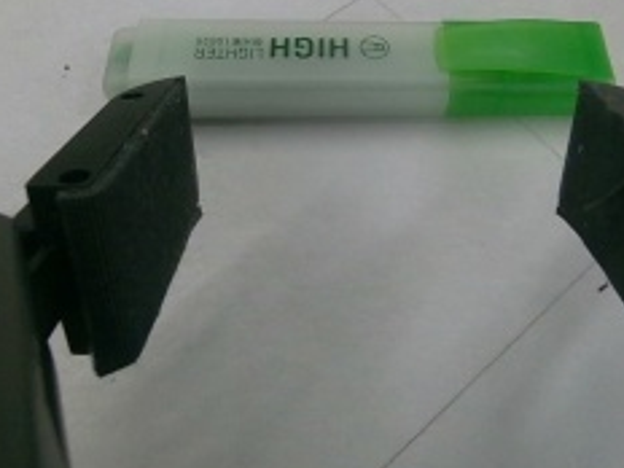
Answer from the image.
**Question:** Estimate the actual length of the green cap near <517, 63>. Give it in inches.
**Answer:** roughly 1.6 in

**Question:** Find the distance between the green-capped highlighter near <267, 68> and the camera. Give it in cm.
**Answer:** roughly 13.8 cm

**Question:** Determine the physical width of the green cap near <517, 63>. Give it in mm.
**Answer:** roughly 23 mm

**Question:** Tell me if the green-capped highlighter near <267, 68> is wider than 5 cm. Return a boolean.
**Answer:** false

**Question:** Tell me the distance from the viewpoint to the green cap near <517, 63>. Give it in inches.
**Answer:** roughly 5.4 in

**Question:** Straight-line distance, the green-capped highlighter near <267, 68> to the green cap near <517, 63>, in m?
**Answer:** roughly 0.059 m

